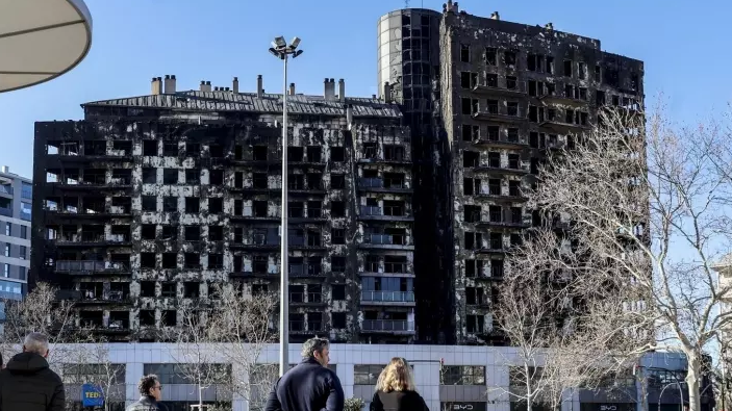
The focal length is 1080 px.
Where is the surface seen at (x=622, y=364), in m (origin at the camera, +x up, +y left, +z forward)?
(-4.69, -7.54, 31.94)

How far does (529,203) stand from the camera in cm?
3613

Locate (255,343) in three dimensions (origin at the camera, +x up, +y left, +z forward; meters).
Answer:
(-8.90, 7.10, 69.72)

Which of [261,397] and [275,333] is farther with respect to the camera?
[275,333]

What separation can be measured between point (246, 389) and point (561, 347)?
20680 mm

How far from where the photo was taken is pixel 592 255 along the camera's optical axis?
35.3 m

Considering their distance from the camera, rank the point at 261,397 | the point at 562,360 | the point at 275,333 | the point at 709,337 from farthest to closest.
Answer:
the point at 275,333 → the point at 261,397 → the point at 562,360 → the point at 709,337

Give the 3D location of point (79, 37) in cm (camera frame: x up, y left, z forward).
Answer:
(176, 301, 1139)

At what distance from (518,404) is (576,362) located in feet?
89.4

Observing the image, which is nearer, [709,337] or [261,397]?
[709,337]

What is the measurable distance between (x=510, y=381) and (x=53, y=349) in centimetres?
3211

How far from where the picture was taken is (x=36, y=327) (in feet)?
243

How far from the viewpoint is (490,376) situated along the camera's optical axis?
7898cm

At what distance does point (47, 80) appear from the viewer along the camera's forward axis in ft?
41.3

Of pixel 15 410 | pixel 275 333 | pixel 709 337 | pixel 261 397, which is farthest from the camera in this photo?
pixel 275 333

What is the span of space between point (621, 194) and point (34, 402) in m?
24.0

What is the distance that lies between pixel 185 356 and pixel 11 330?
1255 centimetres

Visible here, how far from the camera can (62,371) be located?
232 ft

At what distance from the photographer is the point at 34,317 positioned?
235 ft

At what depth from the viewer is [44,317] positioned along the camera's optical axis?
73.1 m

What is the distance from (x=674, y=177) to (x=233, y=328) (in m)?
48.8

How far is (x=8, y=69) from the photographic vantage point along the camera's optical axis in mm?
12373

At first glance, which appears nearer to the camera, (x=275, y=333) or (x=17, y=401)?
(x=17, y=401)
